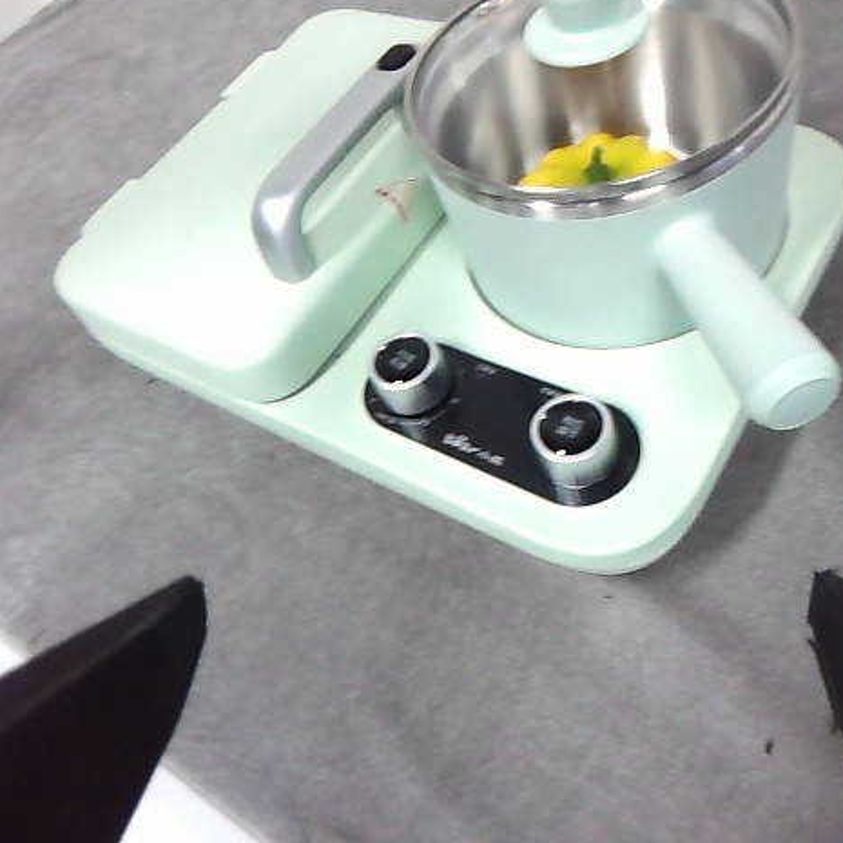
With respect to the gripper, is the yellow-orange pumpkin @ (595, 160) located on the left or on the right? Going by the photo, right.
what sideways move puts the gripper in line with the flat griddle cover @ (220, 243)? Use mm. Probably 143 mm left.
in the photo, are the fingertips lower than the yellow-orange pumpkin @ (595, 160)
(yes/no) Yes.
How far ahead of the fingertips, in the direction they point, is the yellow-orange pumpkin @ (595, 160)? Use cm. That'd be 25.8 cm.
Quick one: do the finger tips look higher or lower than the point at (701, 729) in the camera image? The finger tips are higher in the camera image.
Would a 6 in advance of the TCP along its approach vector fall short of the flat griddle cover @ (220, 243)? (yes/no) yes
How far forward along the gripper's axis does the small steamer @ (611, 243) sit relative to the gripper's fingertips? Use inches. 7.9 in from the fingertips.
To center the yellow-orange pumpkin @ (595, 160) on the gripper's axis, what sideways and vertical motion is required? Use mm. You'd move 38 mm right and 43 mm up.
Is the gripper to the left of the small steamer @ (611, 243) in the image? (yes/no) yes
